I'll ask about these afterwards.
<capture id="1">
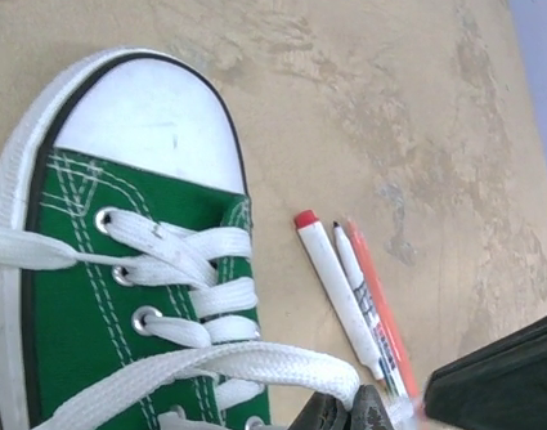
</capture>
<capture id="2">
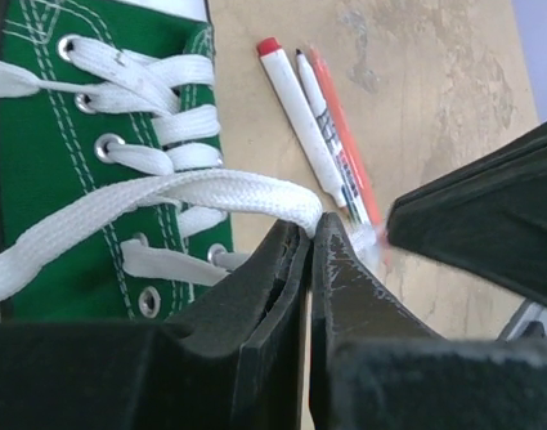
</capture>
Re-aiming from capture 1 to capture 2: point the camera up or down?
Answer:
Down
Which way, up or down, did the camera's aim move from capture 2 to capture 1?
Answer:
Up
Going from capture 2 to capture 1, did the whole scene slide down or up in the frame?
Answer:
Down
